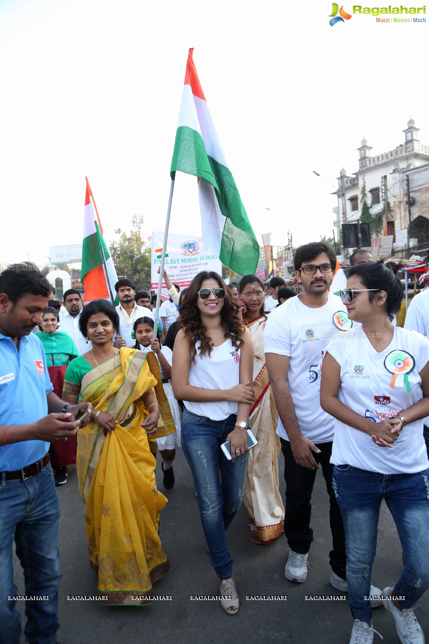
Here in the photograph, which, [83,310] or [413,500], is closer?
[413,500]

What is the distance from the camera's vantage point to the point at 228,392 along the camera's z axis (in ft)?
8.33

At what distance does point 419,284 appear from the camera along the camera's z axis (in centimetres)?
422

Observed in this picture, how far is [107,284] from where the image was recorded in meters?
4.89

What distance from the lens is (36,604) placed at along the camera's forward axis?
2.10m

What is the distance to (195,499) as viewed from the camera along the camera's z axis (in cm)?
386

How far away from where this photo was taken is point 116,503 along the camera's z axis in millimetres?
2510

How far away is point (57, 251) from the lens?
44.3 m

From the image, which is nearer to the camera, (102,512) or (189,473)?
(102,512)

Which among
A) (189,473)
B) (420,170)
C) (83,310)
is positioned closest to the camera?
(83,310)

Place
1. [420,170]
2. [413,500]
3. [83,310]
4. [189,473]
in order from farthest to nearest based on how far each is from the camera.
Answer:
[420,170]
[189,473]
[83,310]
[413,500]

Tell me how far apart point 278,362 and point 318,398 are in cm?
32

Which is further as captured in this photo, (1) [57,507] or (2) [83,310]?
(2) [83,310]

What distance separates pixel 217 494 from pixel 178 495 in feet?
5.23

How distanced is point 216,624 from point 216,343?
1569mm

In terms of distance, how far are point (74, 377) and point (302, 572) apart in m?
1.90

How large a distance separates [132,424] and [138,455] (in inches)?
7.9

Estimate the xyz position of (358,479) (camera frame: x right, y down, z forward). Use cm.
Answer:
(68, 74, 200)

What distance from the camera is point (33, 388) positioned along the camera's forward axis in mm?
2092

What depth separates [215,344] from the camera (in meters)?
2.67

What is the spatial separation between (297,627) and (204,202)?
2.81 m

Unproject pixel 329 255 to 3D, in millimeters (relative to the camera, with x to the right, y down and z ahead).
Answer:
(724, -414, 2672)

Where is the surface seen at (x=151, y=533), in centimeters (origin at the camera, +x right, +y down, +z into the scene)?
(-40, 133, 267)
